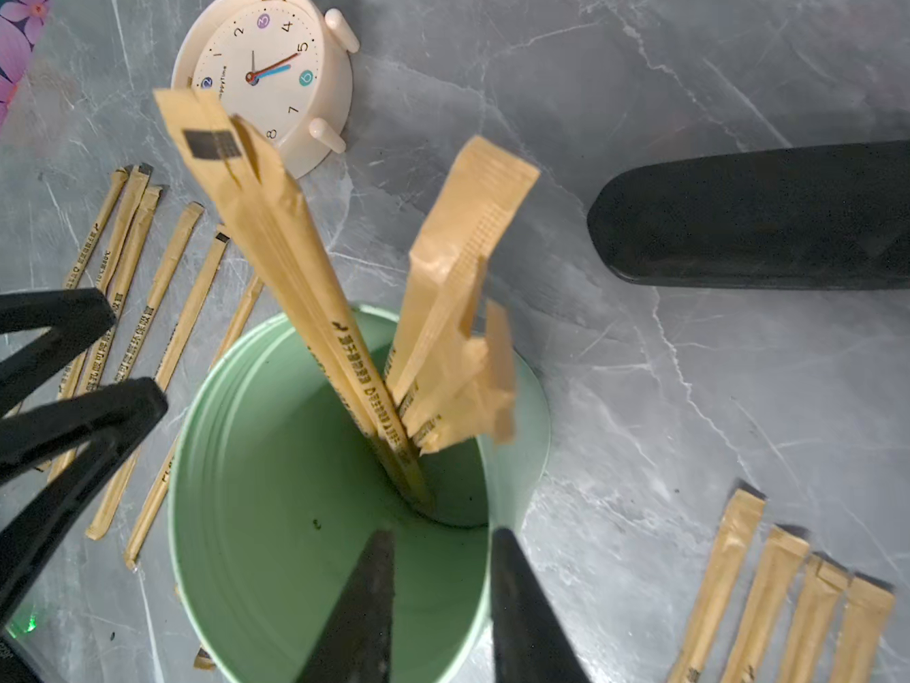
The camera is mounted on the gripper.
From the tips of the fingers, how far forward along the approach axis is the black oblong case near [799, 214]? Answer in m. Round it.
Around 0.13m to go.
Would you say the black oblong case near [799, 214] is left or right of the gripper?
Right, no doubt.
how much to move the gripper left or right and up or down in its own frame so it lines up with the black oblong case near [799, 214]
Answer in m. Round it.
Shift 0.16m to the right and 0.03m up.
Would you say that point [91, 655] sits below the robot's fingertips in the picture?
Yes.
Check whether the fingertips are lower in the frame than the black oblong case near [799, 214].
Yes.
